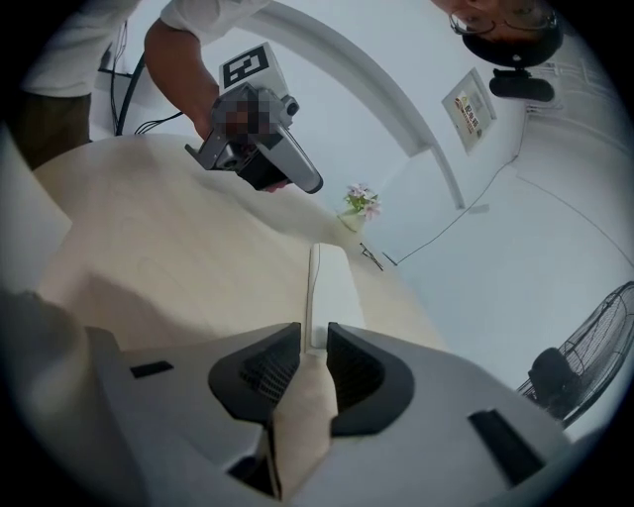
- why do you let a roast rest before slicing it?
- resting lets the juices settle back into the meat so it stays moist when you cut it.
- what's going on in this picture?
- a gripper is holding a pale, slim object over a light wooden table while a person across from it holds another gripper-like device with a black and white marker on it.
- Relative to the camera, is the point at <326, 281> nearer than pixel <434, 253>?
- yep
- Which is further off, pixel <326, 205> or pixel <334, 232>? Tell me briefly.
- Probably pixel <326, 205>.
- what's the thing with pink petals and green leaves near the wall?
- a small bunch of flowers
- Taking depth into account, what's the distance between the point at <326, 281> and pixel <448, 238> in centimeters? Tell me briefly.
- Somewhere around 147.1 cm.
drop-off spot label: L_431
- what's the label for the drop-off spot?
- L_431
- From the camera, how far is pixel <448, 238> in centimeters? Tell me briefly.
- Around 108.3 cm.
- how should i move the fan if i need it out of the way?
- switch it off first, then lift it by its stand
